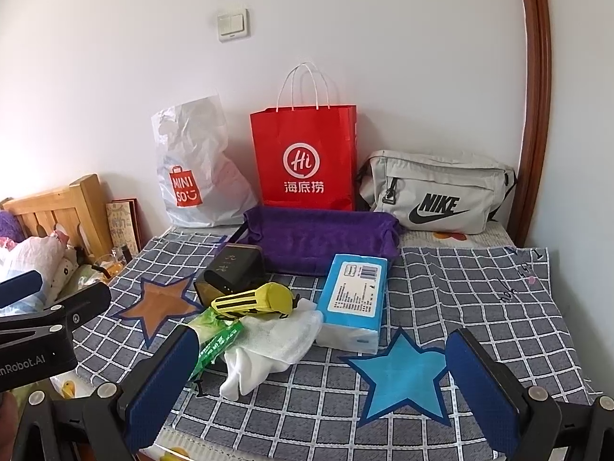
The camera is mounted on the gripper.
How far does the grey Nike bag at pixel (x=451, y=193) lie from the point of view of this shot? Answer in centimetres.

61.0 centimetres

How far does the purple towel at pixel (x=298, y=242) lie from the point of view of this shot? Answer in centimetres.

63.4 centimetres

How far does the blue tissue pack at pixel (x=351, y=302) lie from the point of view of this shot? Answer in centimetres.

39.7 centimetres

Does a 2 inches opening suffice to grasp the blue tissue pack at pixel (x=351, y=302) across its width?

no

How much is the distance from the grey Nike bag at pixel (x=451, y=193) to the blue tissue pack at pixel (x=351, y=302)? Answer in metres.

0.384 metres

